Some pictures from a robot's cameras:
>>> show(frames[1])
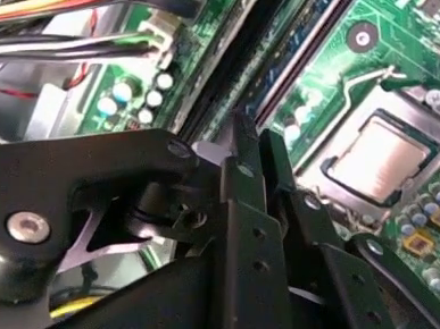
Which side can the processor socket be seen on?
Right
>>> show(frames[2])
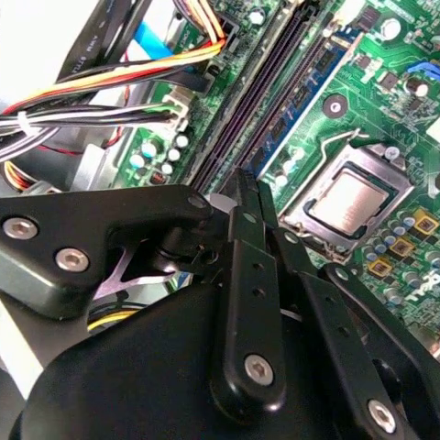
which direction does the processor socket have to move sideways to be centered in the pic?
Left
